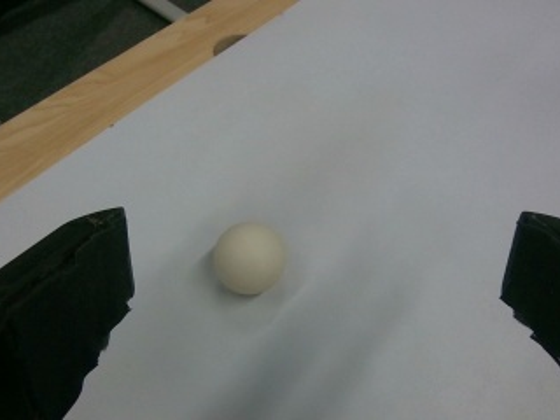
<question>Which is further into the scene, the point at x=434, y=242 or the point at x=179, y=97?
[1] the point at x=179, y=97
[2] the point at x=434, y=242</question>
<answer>1</answer>
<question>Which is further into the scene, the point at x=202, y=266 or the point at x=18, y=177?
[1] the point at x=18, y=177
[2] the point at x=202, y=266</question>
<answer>1</answer>
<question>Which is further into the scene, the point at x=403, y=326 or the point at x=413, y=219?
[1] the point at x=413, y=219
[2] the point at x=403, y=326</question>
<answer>1</answer>
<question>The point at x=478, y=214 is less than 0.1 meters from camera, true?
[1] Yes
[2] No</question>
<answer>2</answer>
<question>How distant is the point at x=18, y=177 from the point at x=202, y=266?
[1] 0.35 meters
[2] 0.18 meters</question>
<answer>2</answer>
